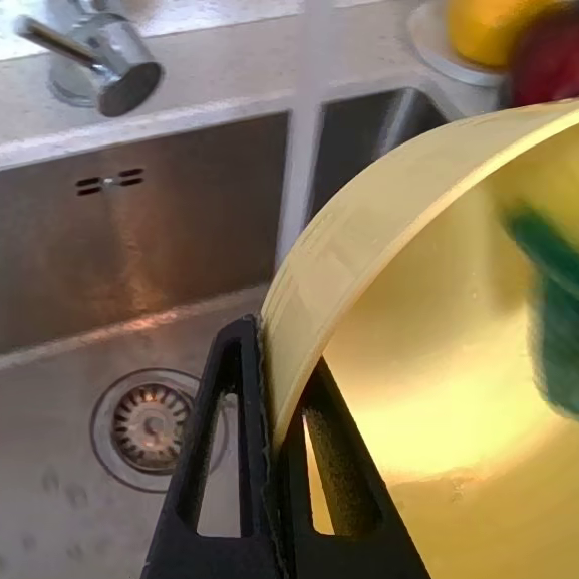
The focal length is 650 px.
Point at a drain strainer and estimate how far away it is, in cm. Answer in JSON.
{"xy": [148, 399], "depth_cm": 55.0}
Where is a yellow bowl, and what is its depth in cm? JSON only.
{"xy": [562, 535], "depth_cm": 17.3}
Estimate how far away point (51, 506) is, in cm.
50.5
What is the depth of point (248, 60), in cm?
46.9
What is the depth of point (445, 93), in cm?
46.7
